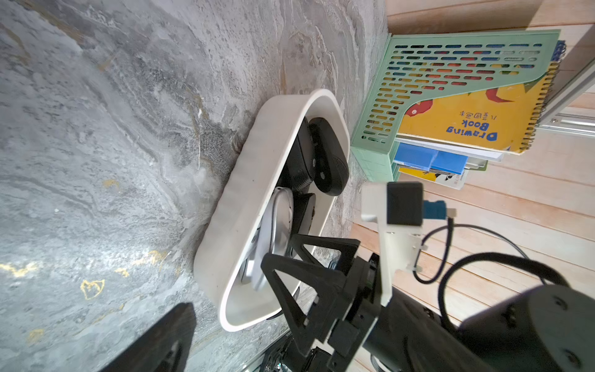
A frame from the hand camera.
How far forward, along the gripper's axis, is the storage box @ (245, 200) from the tips of the jaws, in millimetres? Roughly is fine.
98 mm
how far left-right is the storage box @ (245, 200) relative to the hand
Give it in millimetres. Roughly is fine.
41 mm left
